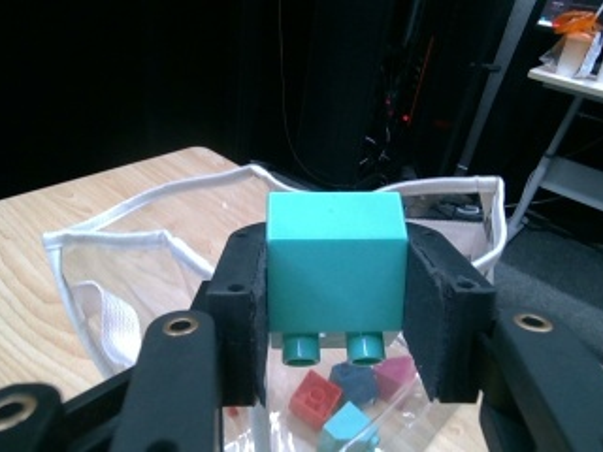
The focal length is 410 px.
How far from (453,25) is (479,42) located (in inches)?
13.68

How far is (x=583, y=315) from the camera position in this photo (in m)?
1.467

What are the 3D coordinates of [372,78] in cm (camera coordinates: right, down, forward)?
(26.5, -55.4, 153.4)

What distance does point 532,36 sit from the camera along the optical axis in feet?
5.434

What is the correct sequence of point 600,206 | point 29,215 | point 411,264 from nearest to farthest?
1. point 411,264
2. point 29,215
3. point 600,206

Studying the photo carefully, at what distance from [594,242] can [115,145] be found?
6.819 feet

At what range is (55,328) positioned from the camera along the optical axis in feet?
1.208

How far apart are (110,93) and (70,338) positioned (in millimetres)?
1191

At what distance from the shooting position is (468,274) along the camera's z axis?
77 mm

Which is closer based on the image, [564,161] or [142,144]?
[142,144]

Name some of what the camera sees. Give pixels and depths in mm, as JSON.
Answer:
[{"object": "teal toy brick", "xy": [334, 260], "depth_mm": 93}]

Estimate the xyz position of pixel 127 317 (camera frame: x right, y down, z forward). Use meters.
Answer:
(-0.111, 0.058, 0.260)

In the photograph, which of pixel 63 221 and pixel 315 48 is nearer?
pixel 63 221

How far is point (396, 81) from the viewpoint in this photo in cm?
194.3

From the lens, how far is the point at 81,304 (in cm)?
26.3

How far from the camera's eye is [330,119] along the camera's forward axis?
1.666 meters

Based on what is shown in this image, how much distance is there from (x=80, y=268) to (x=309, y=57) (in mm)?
1492

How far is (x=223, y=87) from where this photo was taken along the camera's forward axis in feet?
5.317
